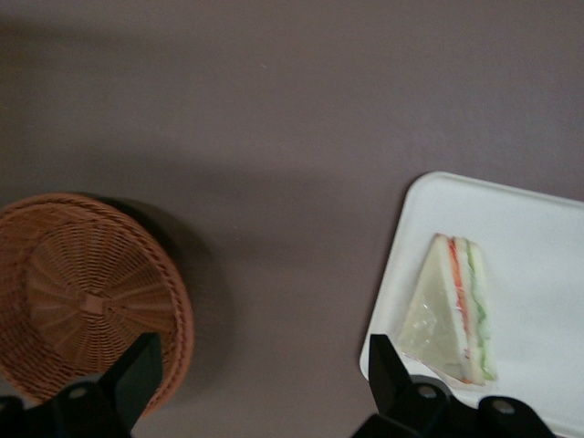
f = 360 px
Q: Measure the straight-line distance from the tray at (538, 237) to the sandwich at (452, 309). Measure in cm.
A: Looks like 12.3 centimetres.
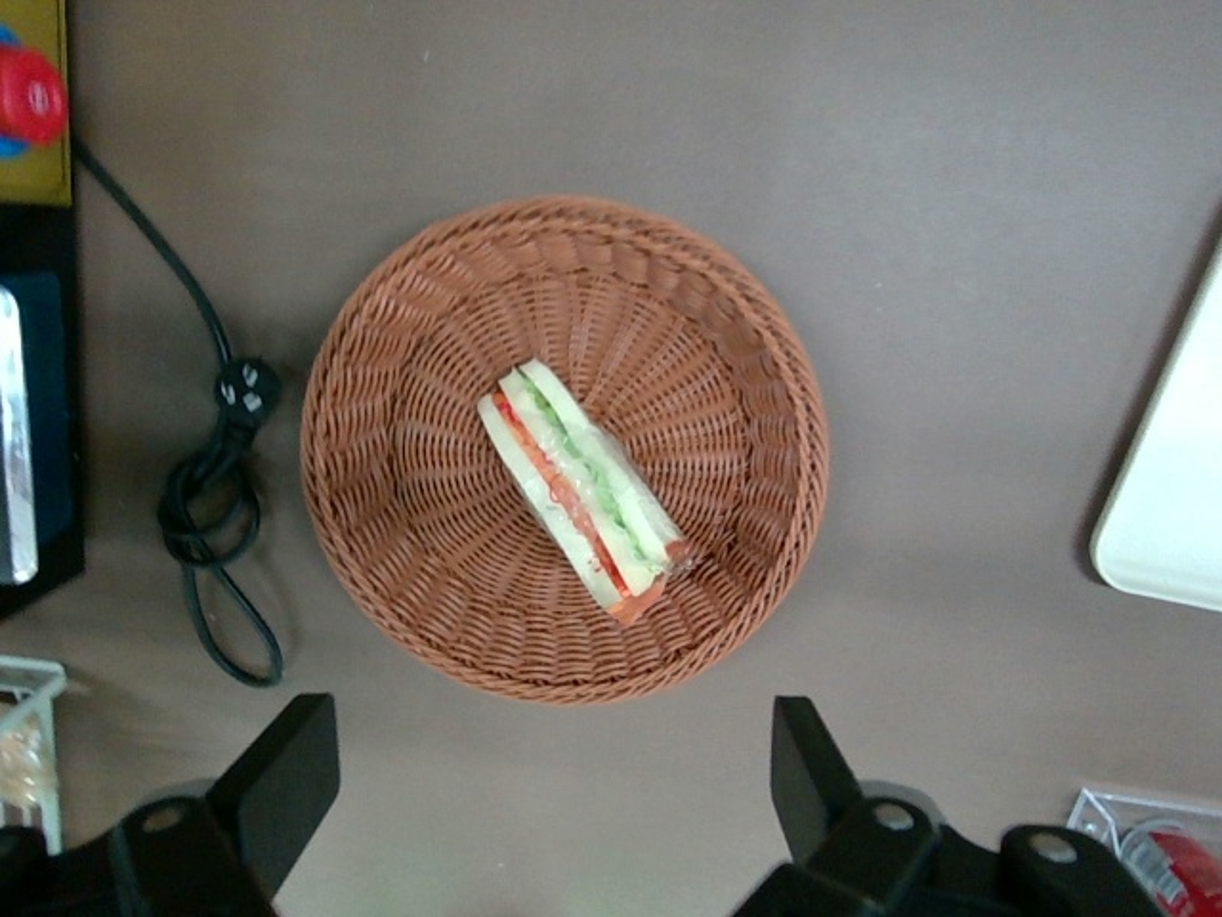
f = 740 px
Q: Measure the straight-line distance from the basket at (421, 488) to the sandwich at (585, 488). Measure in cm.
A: Looks like 13.6 centimetres.
